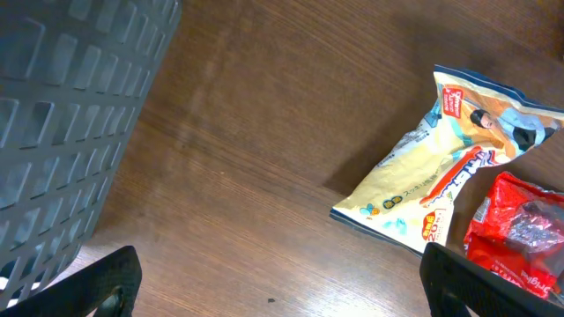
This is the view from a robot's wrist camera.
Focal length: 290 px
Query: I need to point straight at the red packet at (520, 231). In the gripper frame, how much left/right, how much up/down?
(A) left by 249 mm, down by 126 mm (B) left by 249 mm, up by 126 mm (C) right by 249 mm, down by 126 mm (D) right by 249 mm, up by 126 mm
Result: (C)
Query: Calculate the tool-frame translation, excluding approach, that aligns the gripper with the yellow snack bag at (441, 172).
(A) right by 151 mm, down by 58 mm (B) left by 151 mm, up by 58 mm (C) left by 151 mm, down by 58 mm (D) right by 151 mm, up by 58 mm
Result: (A)
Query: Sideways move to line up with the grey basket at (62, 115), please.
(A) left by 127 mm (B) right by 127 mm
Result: (A)
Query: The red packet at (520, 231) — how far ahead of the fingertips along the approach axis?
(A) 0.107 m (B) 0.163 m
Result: (B)
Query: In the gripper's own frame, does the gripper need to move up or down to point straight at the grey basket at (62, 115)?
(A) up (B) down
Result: (A)
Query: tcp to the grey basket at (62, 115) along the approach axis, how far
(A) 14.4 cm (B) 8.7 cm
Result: (B)
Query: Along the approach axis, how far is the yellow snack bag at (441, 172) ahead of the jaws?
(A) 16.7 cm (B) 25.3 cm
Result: (A)
